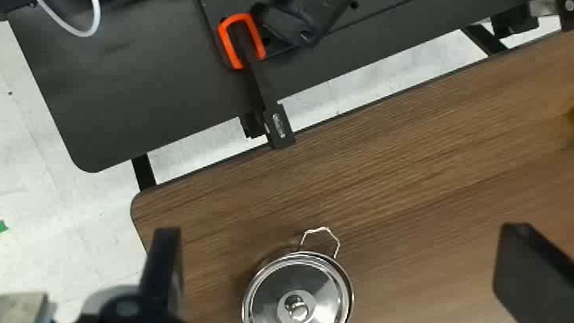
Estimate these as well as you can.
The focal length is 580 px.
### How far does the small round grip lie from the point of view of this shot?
Approx. 532 mm

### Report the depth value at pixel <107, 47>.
Approx. 467 mm

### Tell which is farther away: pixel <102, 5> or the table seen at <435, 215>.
The table seen at <435, 215>

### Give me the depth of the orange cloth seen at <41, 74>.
This photo doesn't show any orange cloth.

